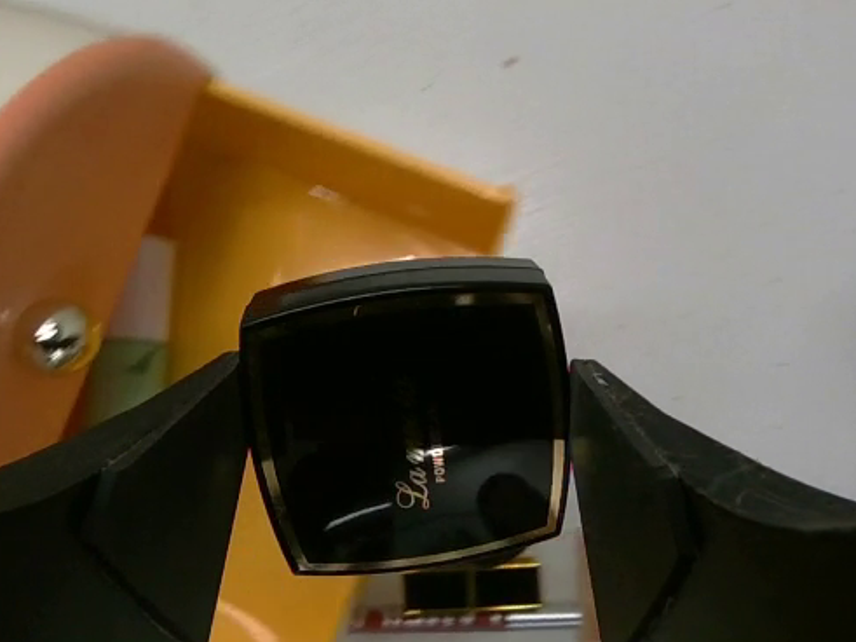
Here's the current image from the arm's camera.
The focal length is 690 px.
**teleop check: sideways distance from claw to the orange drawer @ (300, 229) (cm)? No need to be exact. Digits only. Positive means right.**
-6

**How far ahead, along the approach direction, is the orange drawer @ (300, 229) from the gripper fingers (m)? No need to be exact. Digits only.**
0.14

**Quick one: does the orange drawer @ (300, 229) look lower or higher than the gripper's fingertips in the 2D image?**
higher

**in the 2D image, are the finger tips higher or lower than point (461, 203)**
lower

